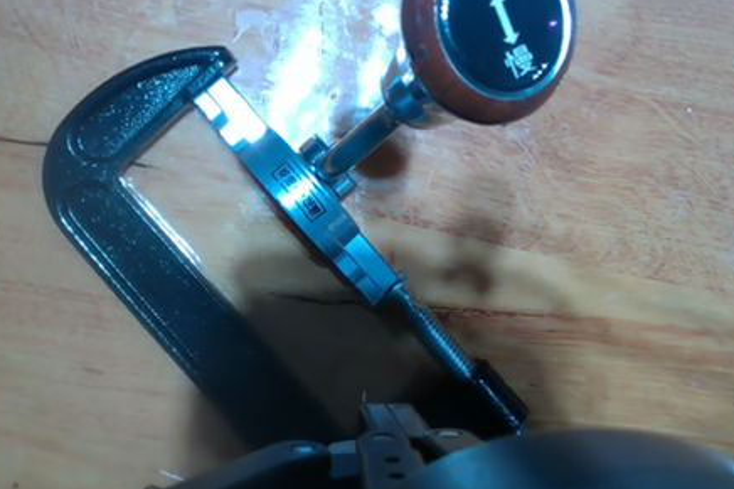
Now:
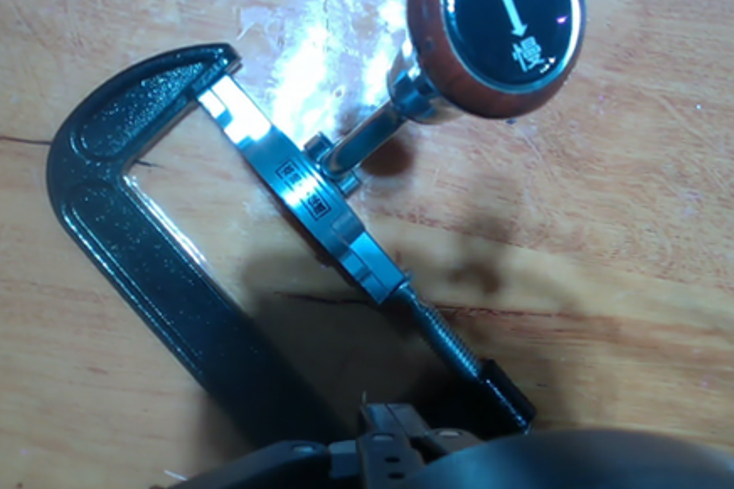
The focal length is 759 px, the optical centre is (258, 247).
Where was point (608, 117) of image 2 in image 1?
[600, 120]
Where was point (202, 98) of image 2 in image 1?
[198, 100]
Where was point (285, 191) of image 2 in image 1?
[280, 193]
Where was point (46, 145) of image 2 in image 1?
[42, 147]
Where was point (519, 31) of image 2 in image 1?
[511, 39]
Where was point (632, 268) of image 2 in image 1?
[623, 270]
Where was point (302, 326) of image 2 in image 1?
[296, 326]
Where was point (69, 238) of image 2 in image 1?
[66, 239]
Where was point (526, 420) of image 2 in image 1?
[518, 420]
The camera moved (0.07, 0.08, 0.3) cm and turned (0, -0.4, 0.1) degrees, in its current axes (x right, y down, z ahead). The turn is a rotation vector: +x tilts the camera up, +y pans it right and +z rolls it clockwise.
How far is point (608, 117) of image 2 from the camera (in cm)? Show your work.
In image 1: (600, 120)
Lens distortion: small
With the camera's turn undone = (600, 120) rotated by (0, 0.4, -0.1) degrees = (606, 119)
Disparity in x = 606 - 608 = -2 px, too small to triangulate
Depth: about 42.7 cm
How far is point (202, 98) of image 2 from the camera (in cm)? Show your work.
In image 1: (198, 100)
Lens distortion: small
With the camera's turn undone = (198, 100) rotated by (0, 0.4, -0.1) degrees = (203, 100)
Disparity in y = 100 - 98 = 2 px, too small to triangulate
Depth: about 40.7 cm
